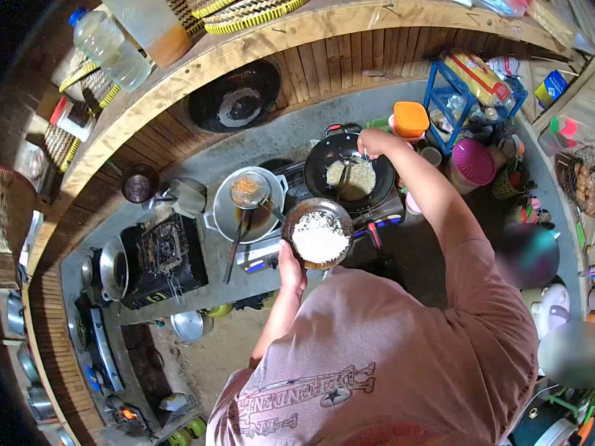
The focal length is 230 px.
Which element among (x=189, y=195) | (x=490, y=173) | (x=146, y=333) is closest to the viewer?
(x=490, y=173)

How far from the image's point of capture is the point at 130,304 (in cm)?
106.7

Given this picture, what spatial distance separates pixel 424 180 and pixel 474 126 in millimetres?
738

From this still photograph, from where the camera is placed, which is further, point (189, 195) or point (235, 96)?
point (189, 195)

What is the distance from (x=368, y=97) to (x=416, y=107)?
217 mm

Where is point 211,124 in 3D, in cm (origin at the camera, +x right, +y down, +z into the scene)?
(-27.4, -30.5, 63.2)

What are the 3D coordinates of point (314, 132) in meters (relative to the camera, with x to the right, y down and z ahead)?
(0.071, -0.417, 0.988)

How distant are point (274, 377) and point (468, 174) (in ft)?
3.082

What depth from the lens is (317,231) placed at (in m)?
0.609

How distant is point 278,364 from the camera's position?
0.280 m

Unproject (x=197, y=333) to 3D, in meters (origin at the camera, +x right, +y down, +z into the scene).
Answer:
(-0.806, 0.840, 1.508)

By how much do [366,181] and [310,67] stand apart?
0.470 metres

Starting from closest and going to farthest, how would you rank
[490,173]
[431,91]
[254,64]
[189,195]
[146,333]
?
[254,64]
[490,173]
[431,91]
[189,195]
[146,333]

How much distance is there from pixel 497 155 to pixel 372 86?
62.0 cm

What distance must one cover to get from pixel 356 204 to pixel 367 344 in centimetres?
55.5

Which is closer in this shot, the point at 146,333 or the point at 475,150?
the point at 475,150

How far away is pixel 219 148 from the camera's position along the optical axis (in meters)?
0.900

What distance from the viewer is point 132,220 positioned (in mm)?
1153

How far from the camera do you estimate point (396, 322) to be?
27.4 cm

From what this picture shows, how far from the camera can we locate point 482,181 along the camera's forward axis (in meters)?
0.689

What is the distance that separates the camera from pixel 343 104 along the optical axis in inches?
33.06

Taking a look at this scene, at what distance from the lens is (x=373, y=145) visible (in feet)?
1.712
